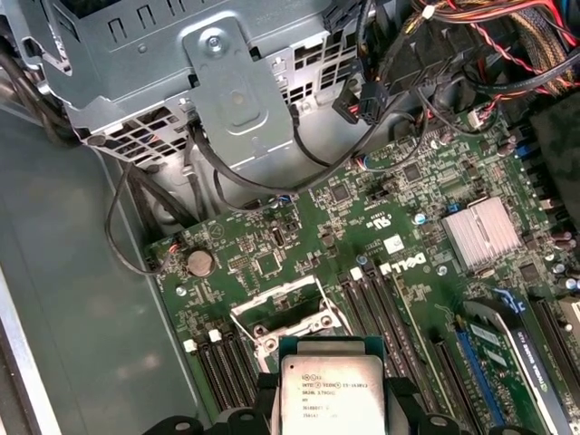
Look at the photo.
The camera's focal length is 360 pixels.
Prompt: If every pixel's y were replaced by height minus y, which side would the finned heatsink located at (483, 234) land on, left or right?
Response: right

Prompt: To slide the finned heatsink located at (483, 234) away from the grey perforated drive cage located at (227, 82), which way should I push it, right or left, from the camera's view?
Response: right

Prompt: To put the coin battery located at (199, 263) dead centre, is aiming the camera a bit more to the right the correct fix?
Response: no

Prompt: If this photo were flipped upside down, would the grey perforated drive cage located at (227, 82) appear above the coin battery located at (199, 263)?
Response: no

